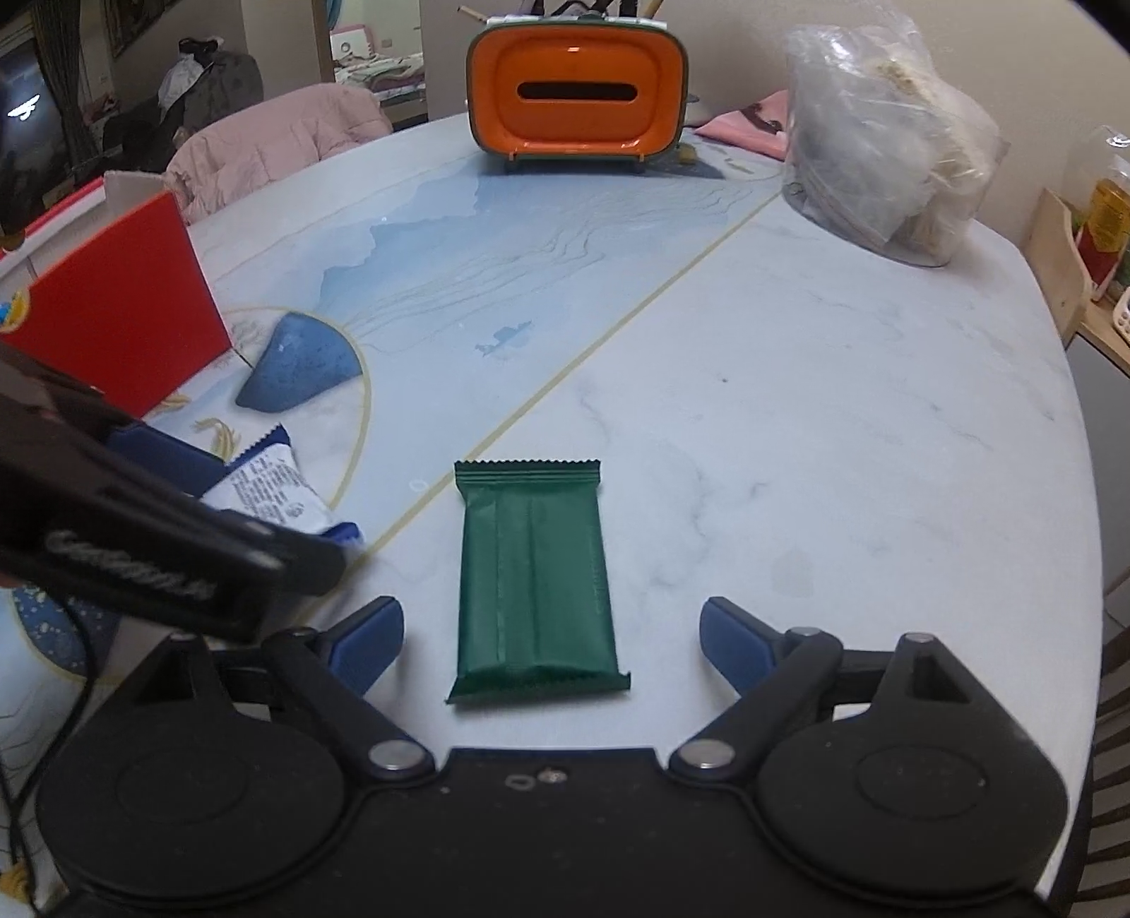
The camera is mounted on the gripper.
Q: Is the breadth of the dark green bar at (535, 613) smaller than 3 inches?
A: yes
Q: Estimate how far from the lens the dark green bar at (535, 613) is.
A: About 15.6 centimetres from the camera.
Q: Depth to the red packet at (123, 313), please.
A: The red packet at (123, 313) sits about 19.0 centimetres away.
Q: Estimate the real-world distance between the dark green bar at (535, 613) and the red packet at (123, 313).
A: Estimated: 25.0 centimetres.
